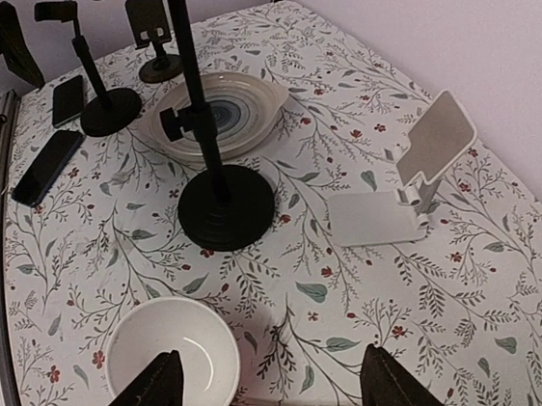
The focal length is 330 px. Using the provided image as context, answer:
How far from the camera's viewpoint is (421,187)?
0.878ft

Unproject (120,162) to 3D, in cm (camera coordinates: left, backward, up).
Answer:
(21.5, -43.4, 5.7)

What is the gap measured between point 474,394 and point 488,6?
471 millimetres

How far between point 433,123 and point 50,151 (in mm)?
534

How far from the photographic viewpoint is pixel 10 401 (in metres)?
0.247

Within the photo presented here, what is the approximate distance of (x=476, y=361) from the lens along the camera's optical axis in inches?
10.33

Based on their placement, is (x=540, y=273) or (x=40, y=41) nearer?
(x=540, y=273)

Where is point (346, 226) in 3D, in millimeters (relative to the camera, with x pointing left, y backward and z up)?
(-82, -352, -25)

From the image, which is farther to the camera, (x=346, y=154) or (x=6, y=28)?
(x=346, y=154)

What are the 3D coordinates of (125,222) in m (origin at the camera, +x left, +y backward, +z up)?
(0.177, -0.376, -0.024)

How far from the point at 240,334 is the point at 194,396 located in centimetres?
7.7

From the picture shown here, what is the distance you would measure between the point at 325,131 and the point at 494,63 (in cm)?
27.2

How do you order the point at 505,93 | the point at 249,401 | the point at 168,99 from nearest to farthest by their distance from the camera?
the point at 249,401 → the point at 505,93 → the point at 168,99

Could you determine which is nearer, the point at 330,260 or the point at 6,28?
the point at 6,28

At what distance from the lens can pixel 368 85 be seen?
507 millimetres

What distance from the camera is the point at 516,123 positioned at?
1.214 feet

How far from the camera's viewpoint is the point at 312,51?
57.3 centimetres

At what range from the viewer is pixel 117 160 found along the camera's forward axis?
437mm

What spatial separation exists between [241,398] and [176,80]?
19.80 inches

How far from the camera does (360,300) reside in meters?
0.312

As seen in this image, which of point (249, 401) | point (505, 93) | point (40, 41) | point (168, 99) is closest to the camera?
point (249, 401)

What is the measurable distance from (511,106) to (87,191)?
60.9cm

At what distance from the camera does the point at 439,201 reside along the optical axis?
1.222ft
